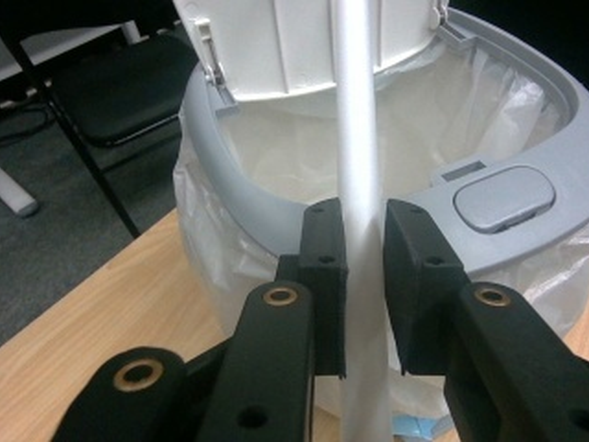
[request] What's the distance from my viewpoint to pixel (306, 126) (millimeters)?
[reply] 304 mm
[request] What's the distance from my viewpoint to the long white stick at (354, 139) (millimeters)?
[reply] 121 mm
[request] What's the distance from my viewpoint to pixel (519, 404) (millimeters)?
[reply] 48 mm
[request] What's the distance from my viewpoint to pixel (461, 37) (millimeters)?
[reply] 239 mm
